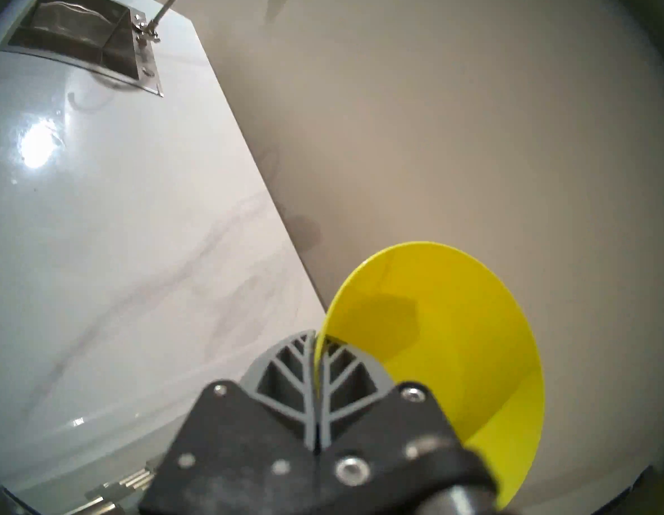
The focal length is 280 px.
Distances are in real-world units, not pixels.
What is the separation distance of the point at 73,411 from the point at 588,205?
3.561 feet

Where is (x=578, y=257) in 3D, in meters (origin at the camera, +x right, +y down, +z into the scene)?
(0.659, 0.000, 0.648)

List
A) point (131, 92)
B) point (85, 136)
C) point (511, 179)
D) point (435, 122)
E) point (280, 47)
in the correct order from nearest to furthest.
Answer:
point (85, 136) → point (131, 92) → point (511, 179) → point (435, 122) → point (280, 47)

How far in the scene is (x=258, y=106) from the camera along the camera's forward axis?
1.068 meters

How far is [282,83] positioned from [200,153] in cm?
58.0

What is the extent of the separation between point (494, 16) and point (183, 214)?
3.365 feet

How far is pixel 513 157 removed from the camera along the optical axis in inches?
27.80

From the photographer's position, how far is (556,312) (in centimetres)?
68.2

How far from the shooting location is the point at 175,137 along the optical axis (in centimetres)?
58.4

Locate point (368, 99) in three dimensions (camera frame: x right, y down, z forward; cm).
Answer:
(12.2, -52.3, 87.2)

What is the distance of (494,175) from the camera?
73.3 cm

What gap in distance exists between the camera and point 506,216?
72.9cm

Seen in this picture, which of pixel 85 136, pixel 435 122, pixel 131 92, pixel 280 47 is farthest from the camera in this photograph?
pixel 280 47

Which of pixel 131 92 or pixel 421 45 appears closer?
pixel 131 92

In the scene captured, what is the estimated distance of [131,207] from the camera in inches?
16.29

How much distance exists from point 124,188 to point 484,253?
86.8 centimetres

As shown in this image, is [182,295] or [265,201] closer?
[182,295]

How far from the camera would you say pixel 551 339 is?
2.261ft

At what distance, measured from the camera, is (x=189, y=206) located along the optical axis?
520 millimetres

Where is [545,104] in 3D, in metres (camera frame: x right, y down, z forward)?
(0.590, -0.419, 0.648)

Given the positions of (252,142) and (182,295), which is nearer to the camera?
(182,295)

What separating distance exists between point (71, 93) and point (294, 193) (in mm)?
728

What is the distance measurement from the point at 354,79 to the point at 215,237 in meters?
0.735
